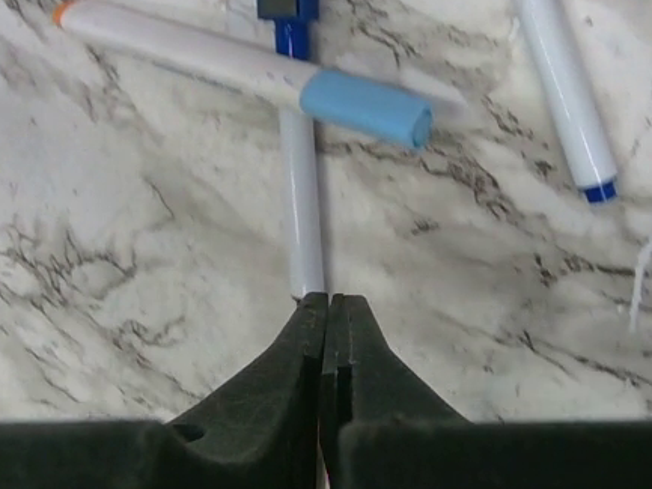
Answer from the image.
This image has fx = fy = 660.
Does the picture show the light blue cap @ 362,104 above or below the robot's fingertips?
Above.
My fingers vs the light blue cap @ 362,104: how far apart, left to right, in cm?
0.7 centimetres to the right.
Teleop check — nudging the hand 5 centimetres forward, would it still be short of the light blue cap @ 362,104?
No.
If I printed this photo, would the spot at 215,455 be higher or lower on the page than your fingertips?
Lower.
